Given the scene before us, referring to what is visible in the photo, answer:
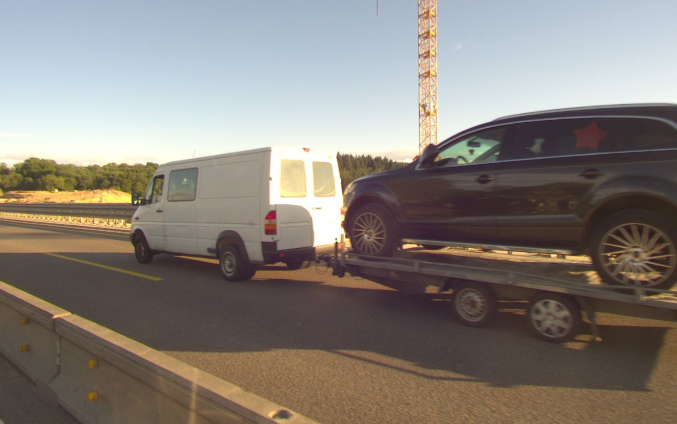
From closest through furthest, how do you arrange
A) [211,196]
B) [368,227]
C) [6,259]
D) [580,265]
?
[580,265] < [368,227] < [211,196] < [6,259]

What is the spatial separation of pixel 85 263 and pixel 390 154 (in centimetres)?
749

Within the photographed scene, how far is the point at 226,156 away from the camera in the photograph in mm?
8063

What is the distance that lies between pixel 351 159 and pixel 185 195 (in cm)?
378

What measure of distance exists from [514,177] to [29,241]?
683 inches

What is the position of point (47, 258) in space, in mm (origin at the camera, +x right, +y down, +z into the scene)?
(-7431, 1148, 11442)

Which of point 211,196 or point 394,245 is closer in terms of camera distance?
point 394,245

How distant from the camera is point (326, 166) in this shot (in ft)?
21.1

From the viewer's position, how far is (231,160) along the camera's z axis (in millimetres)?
7945

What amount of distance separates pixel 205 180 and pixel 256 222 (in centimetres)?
175

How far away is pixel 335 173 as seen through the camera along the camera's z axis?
6.40 metres

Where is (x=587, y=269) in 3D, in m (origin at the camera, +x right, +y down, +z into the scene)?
(2.83, 0.63, 5.15)

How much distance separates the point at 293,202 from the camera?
680cm

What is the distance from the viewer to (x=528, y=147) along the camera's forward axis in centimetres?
469

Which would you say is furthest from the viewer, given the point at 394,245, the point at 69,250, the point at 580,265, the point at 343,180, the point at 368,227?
the point at 69,250

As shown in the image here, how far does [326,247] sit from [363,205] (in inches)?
35.9

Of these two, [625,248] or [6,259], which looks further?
[6,259]

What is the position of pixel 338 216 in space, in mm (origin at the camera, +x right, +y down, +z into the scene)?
(-1, 61, 6439)

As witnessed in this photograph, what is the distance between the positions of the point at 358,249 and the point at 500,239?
234 cm

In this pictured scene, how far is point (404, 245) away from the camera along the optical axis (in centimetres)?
634

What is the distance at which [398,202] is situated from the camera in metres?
7.64

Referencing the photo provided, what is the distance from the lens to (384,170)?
7.74 meters

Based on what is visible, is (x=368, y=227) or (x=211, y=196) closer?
(x=368, y=227)
